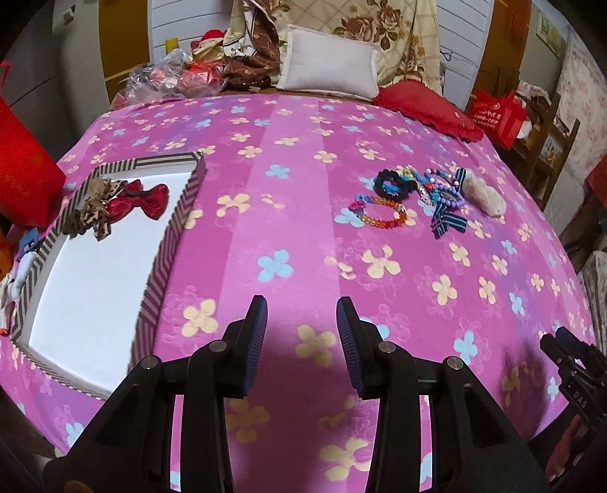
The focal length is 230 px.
**Depth-wise, which is further back, the red cushion @ (429, 110) or the red bow @ (146, 201)? Tell me briefly.**
The red cushion is more distant.

**So how far away from us is the navy striped ribbon bow @ (448, 220) in this picture? Tell me briefly.**
About 29.6 centimetres from the camera.

**From where this photo was taken, how far away is the grey pillow @ (326, 65)? Tell me briefly.**
It's roughly 70.2 centimetres from the lens.

**Which is closer to the camera if you compare the point at (323, 76) and the cream scrunchie @ (486, 195)? Tell me briefly.**
The cream scrunchie @ (486, 195).

